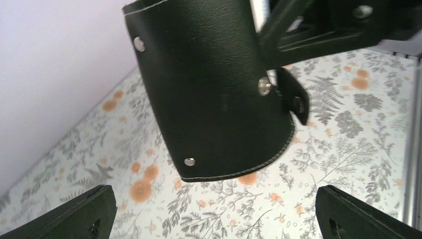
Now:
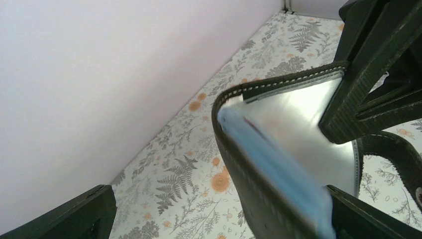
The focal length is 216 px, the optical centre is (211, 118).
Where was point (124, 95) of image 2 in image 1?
[1, 92]
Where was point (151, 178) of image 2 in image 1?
[51, 196]
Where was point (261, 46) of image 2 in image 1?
hidden
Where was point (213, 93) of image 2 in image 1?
[132, 91]
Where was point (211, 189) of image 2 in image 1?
[130, 200]
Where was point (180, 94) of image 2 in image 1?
[90, 91]
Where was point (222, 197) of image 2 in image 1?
[143, 208]
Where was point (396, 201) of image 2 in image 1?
[307, 186]
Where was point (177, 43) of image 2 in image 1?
[82, 29]
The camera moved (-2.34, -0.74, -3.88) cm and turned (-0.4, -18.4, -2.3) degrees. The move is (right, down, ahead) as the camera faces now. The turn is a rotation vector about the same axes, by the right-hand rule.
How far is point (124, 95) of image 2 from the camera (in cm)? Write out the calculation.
In image 1: (1, 92)
Lens distortion: small
Without the rotation = (1, 92) rotated by (0.4, 18.4, 2.3) degrees = (107, 90)
Disparity in x = 107 − 124 = -17 px
Pixels from centre = 107 − 211 = -104 px
Depth = (focal length × move right − pixels from centre × move ahead) / disparity = (216 × (-2.34) − (-104) × (-3.88)) / (-17) = (-505.44 − 403.52) / (-17) = -908.96 / (-17) = 53.5 cm
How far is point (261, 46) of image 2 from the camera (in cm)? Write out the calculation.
In image 1: hidden, so can't triangulate
Estimated depth ≈ 73.7 cm
